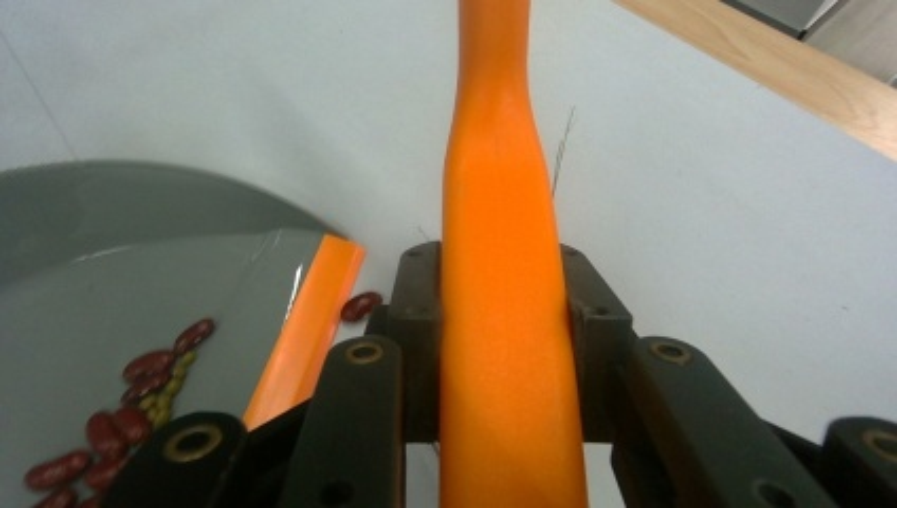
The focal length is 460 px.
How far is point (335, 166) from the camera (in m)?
0.20
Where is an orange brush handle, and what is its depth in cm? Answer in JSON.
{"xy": [508, 411], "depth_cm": 7.2}
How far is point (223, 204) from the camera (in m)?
0.19
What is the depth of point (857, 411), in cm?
16.0
